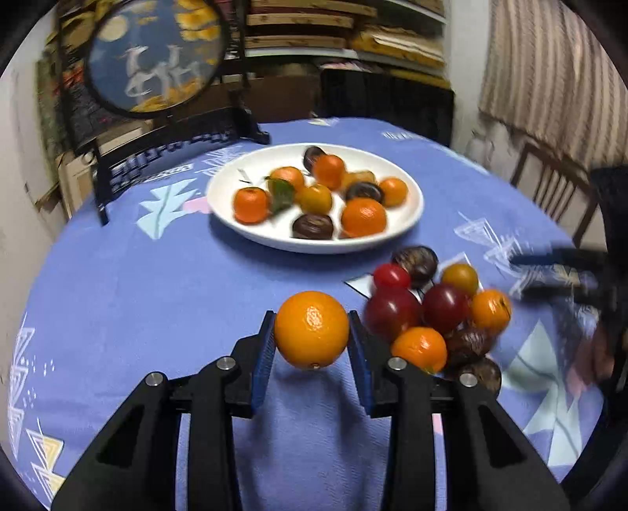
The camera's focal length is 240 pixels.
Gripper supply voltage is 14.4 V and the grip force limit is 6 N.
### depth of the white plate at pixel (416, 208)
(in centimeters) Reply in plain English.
The z-distance from the camera to the white plate at pixel (416, 208) is 23.7 centimeters.

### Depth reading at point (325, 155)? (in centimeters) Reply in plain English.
From the viewpoint of this photo, point (325, 155) is 29.2 centimeters away.

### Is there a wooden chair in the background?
Yes, there is a wooden chair in the background on the right.

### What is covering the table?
A blue-purple tablecloth with printed shapes covers it.

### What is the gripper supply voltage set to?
The gripper supply voltage is 14.4 V.

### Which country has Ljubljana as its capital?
Slovenia

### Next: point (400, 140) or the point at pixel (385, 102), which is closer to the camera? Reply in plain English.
Of point (400, 140) and the point at pixel (385, 102), the shallower in depth is point (400, 140).

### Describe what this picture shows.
A black gripper holds a small orange fruit over a table with a plate of mixed fruit and a loose pile of more fruit beside it.

